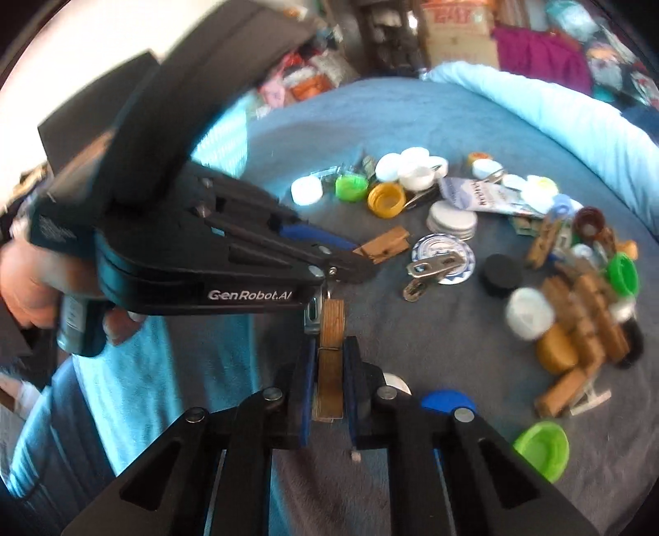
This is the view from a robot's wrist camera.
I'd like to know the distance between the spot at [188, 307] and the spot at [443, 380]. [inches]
4 in
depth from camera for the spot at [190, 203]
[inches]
3 in
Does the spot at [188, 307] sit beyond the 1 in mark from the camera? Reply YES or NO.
YES
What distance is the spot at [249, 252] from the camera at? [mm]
84 mm
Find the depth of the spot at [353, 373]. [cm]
9 cm
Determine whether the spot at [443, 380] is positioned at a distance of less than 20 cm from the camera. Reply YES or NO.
YES
